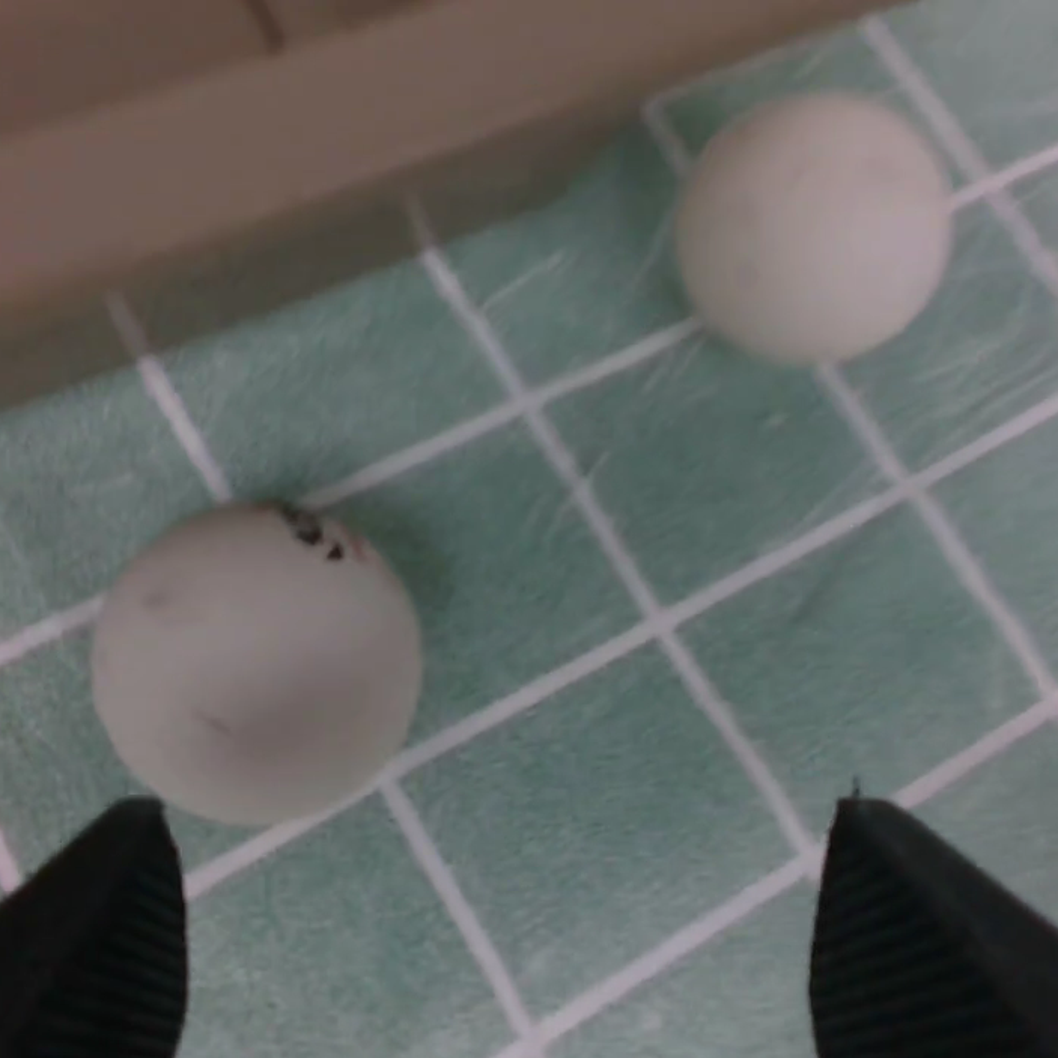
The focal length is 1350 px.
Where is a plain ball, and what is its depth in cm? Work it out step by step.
Position in the image: (814, 208)
Edges: (676, 229), (951, 229)
Size in pixels = 951 − 676 = 275 px
Real size ≈ 3.9 cm
Depth = focal length × real size ÷ size in pixels = 1350 × 3.9 ÷ 275 = 19.1 cm
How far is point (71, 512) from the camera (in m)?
0.188
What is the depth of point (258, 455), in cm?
19.6
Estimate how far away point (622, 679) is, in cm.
19.4
